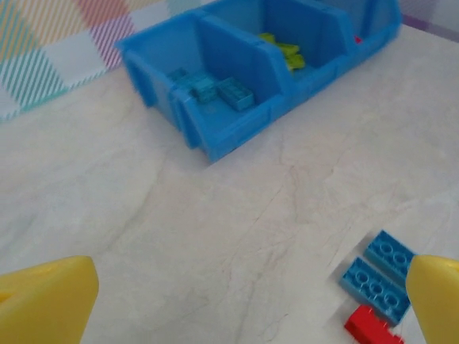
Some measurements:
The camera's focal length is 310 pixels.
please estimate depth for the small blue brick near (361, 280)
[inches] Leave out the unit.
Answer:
12.6
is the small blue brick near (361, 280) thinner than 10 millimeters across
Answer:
No
